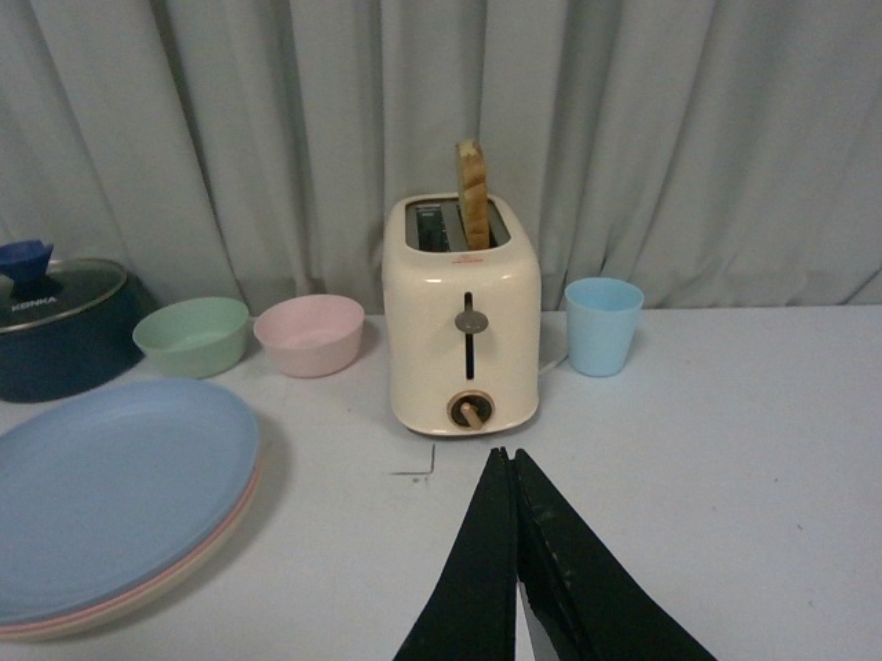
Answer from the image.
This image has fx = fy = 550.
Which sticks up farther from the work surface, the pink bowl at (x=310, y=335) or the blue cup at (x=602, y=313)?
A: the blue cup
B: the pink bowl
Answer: A
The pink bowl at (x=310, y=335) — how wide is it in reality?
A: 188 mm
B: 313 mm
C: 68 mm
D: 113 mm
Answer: D
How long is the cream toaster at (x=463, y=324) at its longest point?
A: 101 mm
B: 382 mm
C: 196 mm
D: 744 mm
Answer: C
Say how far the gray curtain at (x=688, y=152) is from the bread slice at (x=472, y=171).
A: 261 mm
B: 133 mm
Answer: A
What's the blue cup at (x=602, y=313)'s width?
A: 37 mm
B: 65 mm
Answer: B
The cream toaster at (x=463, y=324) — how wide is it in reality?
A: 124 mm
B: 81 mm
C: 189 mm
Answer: A
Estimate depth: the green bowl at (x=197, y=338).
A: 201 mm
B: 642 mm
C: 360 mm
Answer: B
